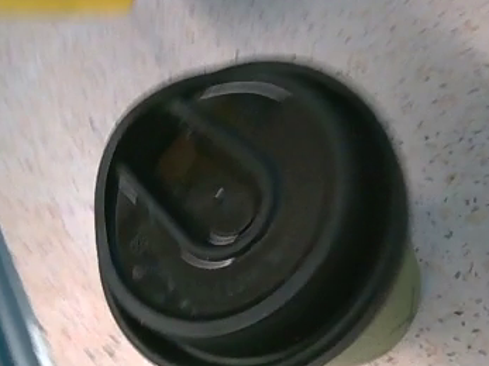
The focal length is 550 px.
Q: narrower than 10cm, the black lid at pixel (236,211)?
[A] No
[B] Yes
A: B
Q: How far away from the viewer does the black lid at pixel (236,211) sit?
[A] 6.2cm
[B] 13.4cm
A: B
